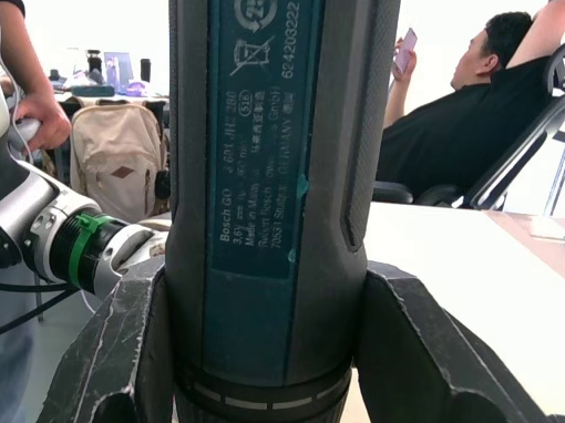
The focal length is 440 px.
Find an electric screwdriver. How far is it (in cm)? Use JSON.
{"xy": [281, 55], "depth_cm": 6.1}
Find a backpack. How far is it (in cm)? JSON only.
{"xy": [120, 144], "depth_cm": 122.9}
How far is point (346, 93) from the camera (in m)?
0.06
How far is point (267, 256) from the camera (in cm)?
7.0
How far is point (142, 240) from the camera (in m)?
0.27
